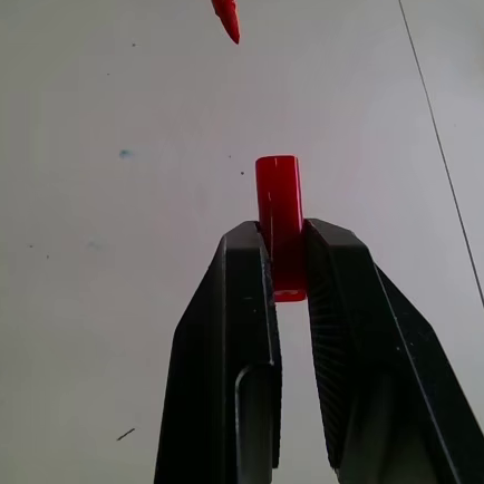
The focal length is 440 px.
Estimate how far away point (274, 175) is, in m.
0.100
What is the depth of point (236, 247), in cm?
7.9
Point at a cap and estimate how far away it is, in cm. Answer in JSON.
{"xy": [280, 216], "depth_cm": 9.7}
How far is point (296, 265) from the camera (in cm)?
9.4
